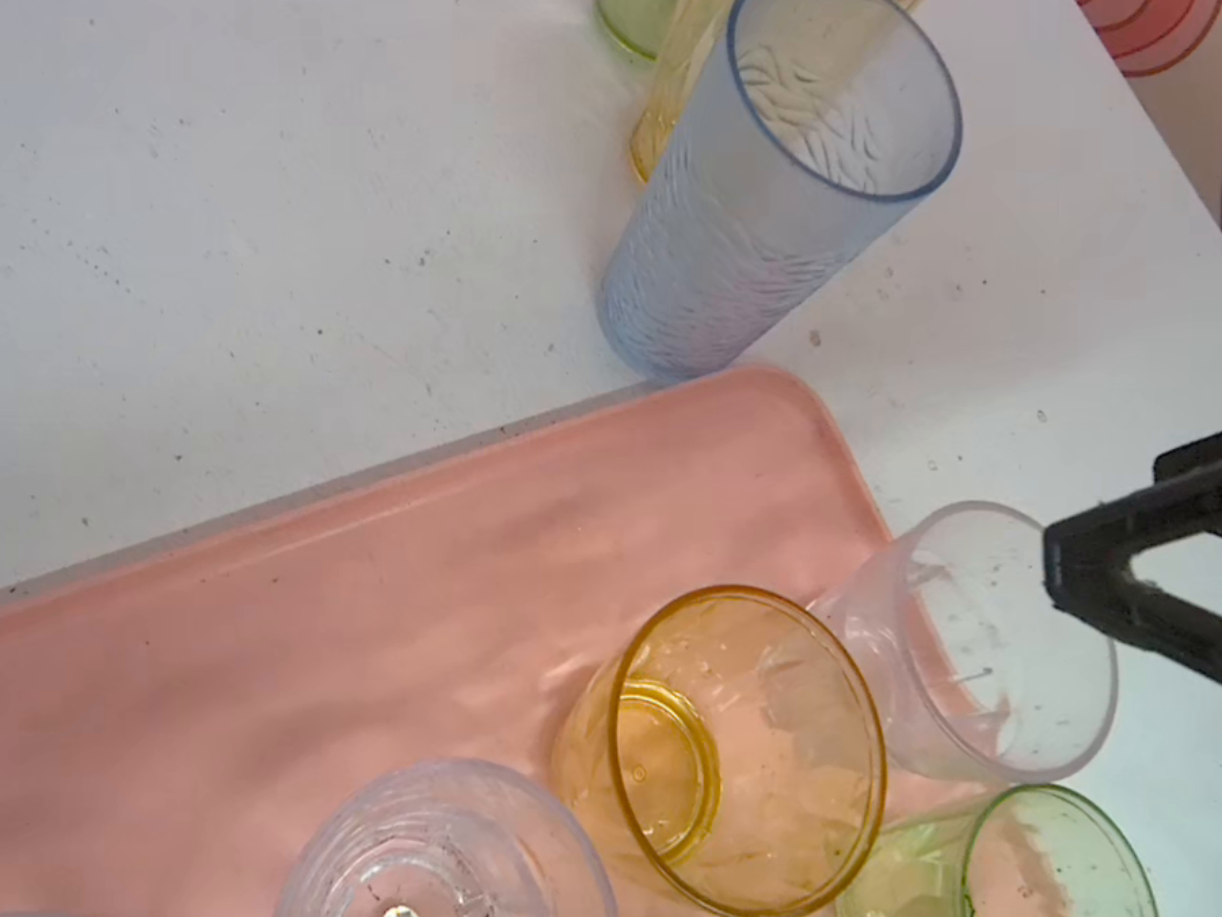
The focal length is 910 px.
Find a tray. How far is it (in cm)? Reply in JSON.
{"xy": [99, 752], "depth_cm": 27.9}
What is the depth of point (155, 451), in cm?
32.0
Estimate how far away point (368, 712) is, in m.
0.307
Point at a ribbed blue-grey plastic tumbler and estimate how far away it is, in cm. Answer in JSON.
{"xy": [823, 118], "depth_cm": 33.4}
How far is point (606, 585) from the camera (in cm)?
34.8
